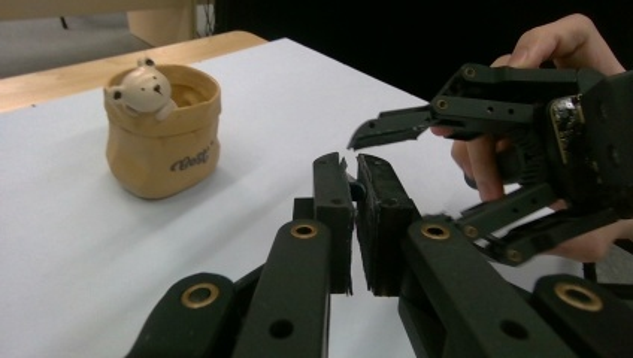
depth separation the small toy bear at (x=141, y=85) to the tan pouch at (x=160, y=140) ... 3.1cm.
the surface at (x=518, y=134) camera range ... 15.9cm.
camera range to the surface at (x=184, y=205) ... 25.5cm.
the surface at (x=297, y=175) depth estimate ... 31.0cm.
lens-to-surface at (x=109, y=139) distance ... 23.6cm.
